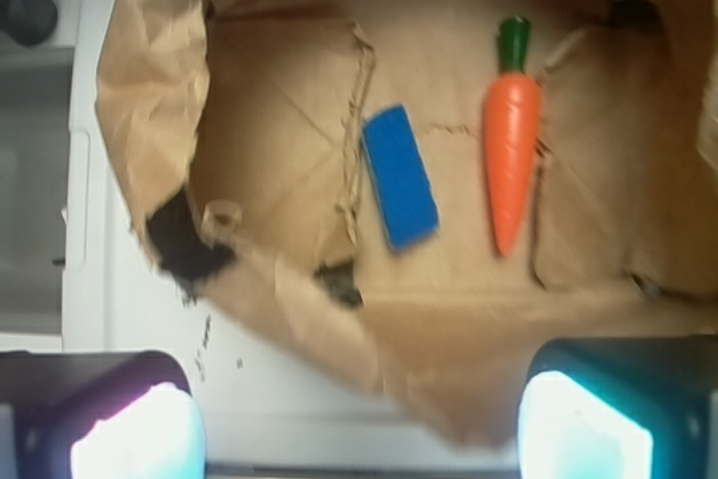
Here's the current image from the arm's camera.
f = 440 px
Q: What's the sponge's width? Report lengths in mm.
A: 29 millimeters
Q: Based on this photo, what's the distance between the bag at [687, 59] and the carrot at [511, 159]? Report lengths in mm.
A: 91 millimeters
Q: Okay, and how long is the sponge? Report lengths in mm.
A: 71 millimeters
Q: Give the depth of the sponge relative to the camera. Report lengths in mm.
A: 230 millimeters
